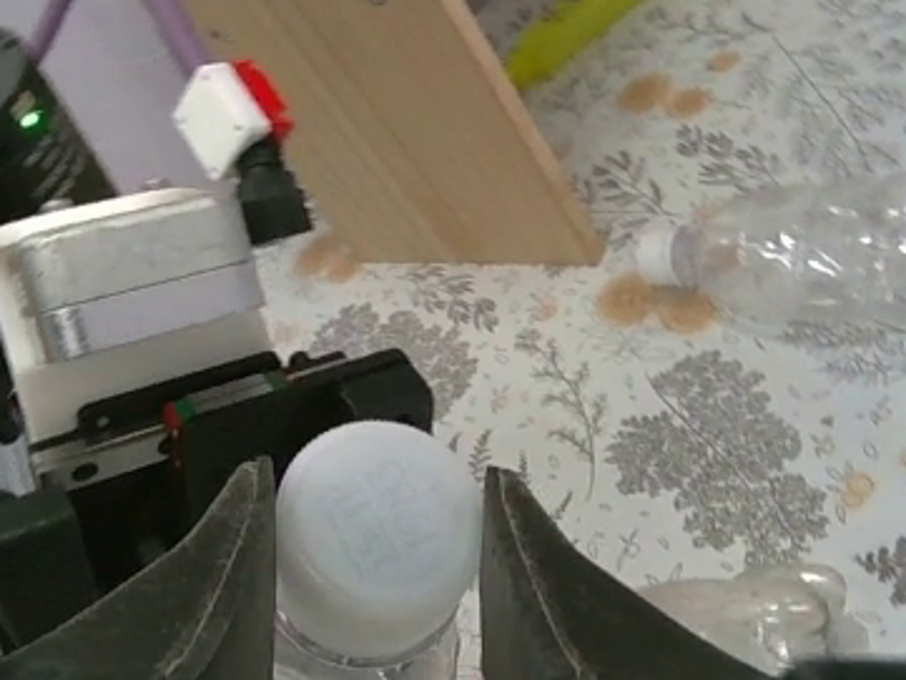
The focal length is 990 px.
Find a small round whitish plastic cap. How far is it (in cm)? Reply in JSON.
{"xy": [377, 513], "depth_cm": 13.5}
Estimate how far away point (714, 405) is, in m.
0.492
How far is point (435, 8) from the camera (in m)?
0.471
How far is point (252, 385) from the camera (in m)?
0.233
